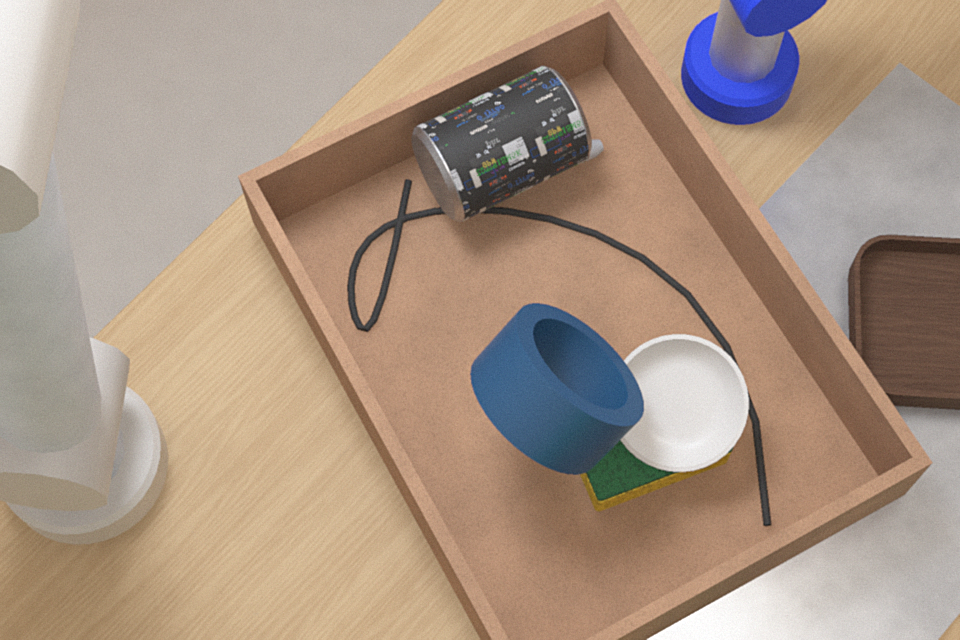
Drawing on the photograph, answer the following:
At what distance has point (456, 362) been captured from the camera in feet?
3.634

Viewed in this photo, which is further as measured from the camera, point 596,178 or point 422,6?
point 422,6

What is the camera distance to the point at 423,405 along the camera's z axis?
1.096 m

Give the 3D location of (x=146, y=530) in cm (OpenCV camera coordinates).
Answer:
(-22.7, 14.3, 106.9)

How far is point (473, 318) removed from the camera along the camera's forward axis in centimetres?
112.0

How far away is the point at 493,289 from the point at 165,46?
40.63 inches

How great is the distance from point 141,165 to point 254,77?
183 millimetres

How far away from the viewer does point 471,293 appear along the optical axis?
112.7cm

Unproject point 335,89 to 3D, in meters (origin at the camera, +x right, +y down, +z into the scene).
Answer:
(-0.183, -0.291, 1.989)

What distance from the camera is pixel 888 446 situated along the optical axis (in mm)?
1032

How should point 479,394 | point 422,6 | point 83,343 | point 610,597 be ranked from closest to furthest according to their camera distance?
point 83,343 → point 479,394 → point 610,597 → point 422,6

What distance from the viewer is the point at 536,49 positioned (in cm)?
112.5

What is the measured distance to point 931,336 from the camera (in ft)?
3.645

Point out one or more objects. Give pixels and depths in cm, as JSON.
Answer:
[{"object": "can", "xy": [502, 143], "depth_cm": 108.0}]

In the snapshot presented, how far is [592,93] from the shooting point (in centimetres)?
118.8

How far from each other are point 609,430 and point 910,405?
254 millimetres

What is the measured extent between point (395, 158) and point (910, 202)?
37.9 centimetres

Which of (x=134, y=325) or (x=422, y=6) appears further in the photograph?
(x=422, y=6)
